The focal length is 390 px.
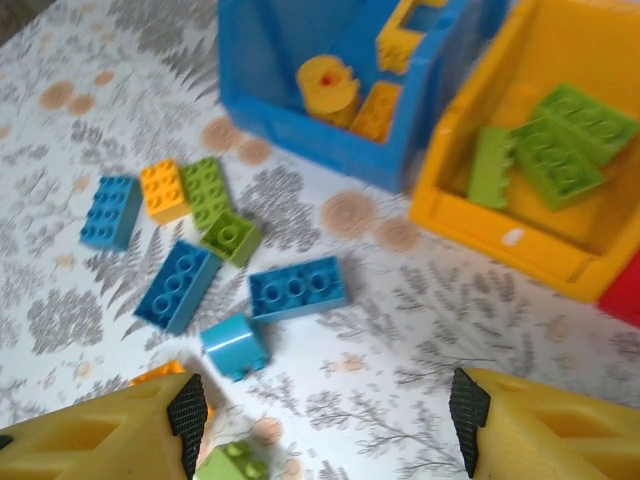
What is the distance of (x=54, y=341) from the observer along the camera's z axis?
0.986 feet

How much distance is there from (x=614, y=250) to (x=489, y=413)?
181 mm

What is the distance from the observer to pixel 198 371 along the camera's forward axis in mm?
272

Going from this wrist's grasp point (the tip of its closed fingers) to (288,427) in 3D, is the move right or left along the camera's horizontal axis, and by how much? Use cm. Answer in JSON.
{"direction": "left", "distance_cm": 2.3}

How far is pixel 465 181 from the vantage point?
0.291 metres

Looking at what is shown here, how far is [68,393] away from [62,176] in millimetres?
205

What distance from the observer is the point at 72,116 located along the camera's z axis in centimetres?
40.4

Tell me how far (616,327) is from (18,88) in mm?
609

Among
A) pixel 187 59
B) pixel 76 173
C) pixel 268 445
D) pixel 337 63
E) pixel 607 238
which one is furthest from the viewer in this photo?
pixel 187 59

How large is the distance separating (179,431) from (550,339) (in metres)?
0.240

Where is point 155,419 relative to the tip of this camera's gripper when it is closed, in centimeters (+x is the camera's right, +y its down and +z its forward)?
(-3.1, -0.4, -2.4)

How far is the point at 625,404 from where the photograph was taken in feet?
0.732

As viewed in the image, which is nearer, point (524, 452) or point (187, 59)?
point (524, 452)

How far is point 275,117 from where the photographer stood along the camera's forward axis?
283 mm

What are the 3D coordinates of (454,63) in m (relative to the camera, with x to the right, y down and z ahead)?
(0.088, -0.118, 0.259)

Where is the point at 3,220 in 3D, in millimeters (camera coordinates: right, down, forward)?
(-299, -18, 361)

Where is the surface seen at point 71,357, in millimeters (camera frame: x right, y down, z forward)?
(-191, 89, 293)

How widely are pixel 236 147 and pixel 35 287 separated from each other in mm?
206

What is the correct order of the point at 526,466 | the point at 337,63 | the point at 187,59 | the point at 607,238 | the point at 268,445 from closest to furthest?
the point at 526,466
the point at 607,238
the point at 268,445
the point at 337,63
the point at 187,59

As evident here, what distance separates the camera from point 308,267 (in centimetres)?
26.9

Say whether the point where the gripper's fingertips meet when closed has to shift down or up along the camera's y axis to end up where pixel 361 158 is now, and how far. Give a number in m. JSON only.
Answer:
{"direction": "up", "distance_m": 0.089}

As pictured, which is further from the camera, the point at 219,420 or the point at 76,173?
the point at 76,173

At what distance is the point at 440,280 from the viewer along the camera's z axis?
271mm

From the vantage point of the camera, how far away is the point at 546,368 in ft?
0.779

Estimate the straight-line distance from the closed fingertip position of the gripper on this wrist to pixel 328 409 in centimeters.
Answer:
17.1

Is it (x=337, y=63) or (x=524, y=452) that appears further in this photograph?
(x=337, y=63)

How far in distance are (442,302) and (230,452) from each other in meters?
0.161
